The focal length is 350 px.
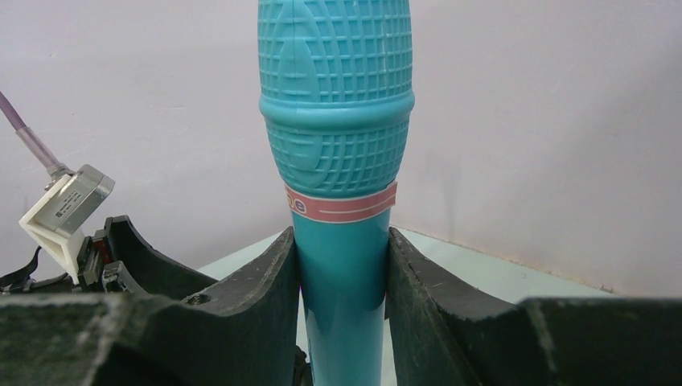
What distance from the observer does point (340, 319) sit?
0.125 m

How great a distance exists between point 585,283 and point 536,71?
1.121 feet

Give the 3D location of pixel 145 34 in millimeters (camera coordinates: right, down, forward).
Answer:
(-374, -300, 645)

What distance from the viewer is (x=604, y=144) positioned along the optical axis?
1.546ft

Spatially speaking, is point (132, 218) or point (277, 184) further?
point (277, 184)

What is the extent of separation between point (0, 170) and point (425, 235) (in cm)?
77.7

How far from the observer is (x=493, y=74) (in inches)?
21.71

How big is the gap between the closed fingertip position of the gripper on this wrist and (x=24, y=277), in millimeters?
241

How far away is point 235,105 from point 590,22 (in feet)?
2.172

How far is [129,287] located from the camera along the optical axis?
0.717ft

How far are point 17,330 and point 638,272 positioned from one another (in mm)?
649

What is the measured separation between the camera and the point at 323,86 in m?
0.077

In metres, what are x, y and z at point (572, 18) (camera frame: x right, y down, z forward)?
(0.302, -0.233, 0.453)

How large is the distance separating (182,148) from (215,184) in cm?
10.8

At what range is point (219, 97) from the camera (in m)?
0.758

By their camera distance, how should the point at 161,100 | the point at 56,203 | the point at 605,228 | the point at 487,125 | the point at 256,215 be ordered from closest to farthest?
the point at 56,203 < the point at 605,228 < the point at 487,125 < the point at 161,100 < the point at 256,215

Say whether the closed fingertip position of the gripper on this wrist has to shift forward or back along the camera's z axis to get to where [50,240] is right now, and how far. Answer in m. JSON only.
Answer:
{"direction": "forward", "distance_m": 0.069}

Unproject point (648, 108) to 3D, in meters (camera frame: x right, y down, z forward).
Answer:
(0.379, -0.106, 0.426)

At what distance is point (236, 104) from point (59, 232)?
0.617 metres

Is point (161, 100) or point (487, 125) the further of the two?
point (161, 100)

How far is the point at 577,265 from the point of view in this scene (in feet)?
1.799

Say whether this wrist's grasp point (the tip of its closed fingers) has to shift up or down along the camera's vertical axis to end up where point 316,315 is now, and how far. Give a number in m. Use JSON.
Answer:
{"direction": "down", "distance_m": 0.028}

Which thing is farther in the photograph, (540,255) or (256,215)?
(256,215)

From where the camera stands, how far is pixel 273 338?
0.080 metres

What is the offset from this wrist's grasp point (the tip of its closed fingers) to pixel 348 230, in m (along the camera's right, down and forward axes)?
(0.002, -0.006, -0.046)

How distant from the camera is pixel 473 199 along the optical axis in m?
0.653

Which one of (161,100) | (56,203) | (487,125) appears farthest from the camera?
(161,100)
